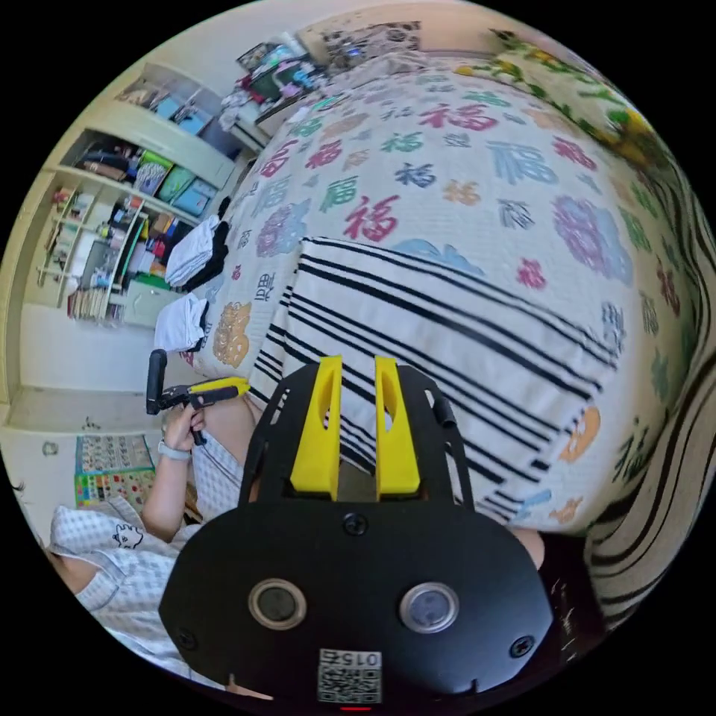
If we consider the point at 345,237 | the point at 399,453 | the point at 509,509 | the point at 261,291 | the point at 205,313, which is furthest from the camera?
the point at 205,313

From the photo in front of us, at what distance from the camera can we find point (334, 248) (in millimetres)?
297

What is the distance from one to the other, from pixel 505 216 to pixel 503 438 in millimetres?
291

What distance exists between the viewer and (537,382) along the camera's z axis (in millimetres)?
180

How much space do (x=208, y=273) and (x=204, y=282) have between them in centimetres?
4.6

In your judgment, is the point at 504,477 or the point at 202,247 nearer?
the point at 504,477

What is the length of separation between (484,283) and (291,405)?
25.5cm

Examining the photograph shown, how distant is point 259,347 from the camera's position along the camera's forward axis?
37.8cm

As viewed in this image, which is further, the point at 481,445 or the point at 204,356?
the point at 204,356

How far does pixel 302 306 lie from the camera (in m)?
0.312

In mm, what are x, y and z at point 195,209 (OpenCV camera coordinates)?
(-1489, -1415, 1278)

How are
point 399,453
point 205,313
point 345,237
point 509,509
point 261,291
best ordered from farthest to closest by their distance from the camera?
point 205,313
point 261,291
point 345,237
point 509,509
point 399,453

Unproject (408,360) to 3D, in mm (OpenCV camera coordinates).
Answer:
(62, -3, 246)

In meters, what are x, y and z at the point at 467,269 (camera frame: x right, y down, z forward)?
(0.141, -0.118, 0.229)

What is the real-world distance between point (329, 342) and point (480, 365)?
0.198 m

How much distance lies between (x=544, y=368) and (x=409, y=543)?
0.244 meters

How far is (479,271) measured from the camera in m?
0.222

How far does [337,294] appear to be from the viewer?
289mm

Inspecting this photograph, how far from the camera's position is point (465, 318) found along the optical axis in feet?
0.729

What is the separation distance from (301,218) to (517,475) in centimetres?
55.8

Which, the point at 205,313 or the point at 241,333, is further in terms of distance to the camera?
the point at 205,313

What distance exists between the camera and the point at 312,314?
0.999 ft

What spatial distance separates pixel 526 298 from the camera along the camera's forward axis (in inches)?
7.73
